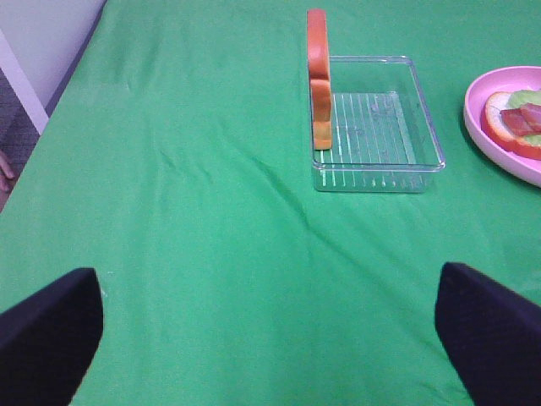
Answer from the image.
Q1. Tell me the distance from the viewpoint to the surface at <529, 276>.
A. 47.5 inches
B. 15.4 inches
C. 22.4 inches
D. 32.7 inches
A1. B

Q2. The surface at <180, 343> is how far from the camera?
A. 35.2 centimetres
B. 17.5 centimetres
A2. A

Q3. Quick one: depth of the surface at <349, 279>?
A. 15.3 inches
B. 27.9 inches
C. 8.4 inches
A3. A

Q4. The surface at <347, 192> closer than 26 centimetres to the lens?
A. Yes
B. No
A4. B

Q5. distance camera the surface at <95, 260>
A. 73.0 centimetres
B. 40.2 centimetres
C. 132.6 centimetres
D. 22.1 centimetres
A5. B

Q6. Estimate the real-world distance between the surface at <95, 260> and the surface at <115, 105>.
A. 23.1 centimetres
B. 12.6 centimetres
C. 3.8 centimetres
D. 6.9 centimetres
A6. A

